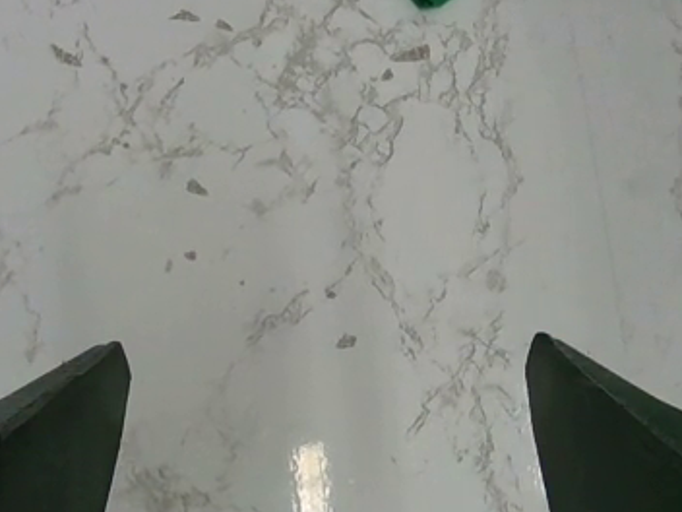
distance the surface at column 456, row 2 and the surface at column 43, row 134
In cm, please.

25

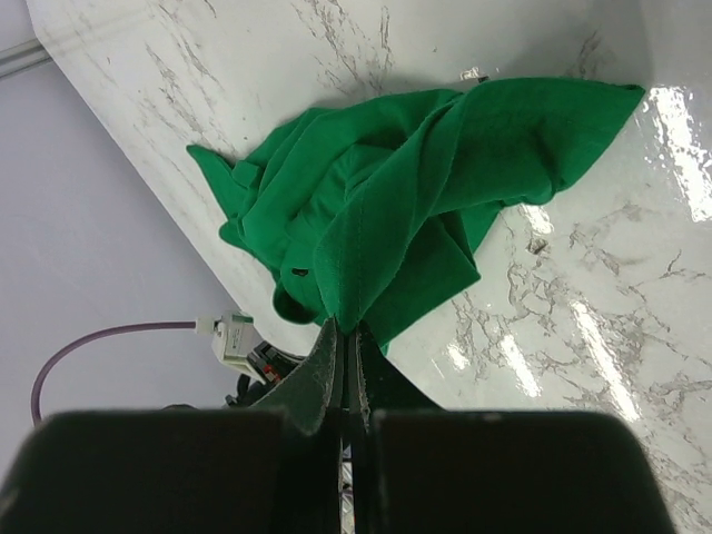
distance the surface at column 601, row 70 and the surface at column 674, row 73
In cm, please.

2

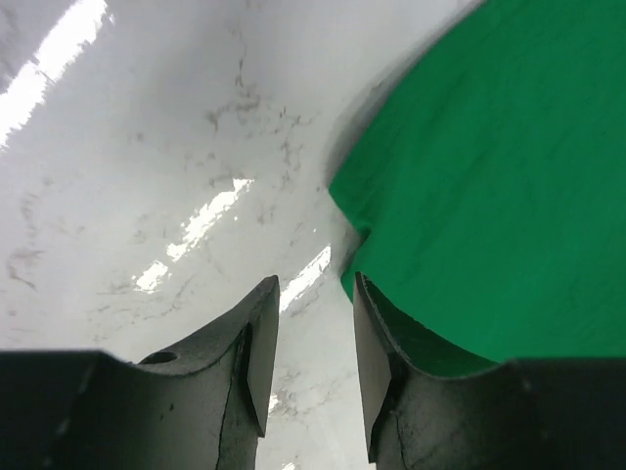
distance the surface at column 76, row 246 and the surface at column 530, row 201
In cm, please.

27

